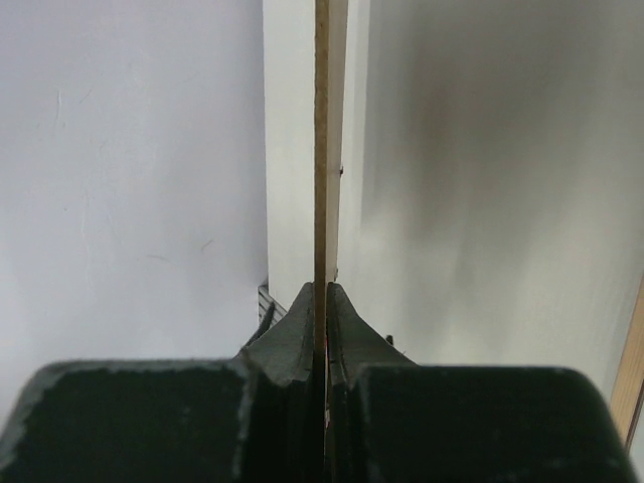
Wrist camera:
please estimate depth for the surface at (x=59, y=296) It's 65.8 centimetres away.
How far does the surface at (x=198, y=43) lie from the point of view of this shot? I'd estimate 66.0 centimetres.
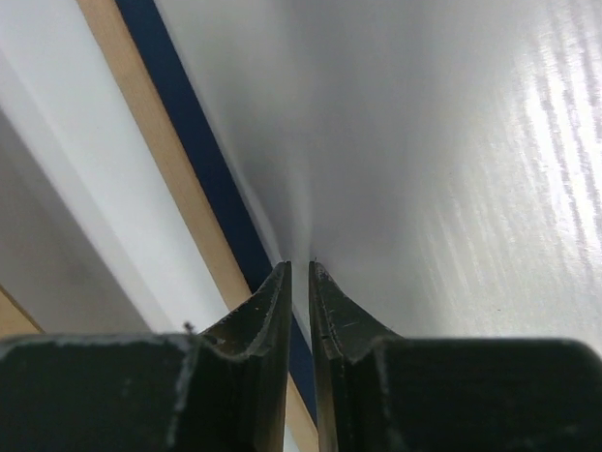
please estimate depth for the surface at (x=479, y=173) It's 11.5 centimetres away.
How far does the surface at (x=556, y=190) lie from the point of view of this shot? I'd estimate 10.9 centimetres.
